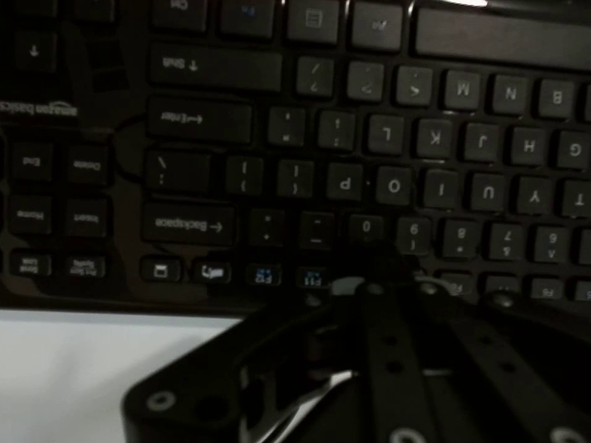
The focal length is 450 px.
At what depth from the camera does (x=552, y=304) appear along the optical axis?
0.605 feet

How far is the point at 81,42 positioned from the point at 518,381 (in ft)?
0.540

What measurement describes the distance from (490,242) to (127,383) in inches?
6.41

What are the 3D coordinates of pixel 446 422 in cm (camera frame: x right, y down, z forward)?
(2.7, 3.7, 8.3)

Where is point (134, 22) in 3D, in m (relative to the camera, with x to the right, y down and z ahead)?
(-0.057, -0.070, 0.158)

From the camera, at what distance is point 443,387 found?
0.092m

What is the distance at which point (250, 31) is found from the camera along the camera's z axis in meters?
0.161

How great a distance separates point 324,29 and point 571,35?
95 millimetres

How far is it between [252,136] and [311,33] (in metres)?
0.043

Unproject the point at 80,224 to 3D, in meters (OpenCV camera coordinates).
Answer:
(-0.078, 0.001, 0.162)

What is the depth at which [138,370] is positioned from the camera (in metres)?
0.195

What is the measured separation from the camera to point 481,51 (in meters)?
0.170

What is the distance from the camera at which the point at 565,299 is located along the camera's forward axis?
0.185m

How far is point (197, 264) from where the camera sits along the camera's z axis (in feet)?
0.549

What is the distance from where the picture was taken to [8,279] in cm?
16.3

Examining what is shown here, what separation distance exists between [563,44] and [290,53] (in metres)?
0.104

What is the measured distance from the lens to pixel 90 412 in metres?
0.196

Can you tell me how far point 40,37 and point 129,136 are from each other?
0.143 feet
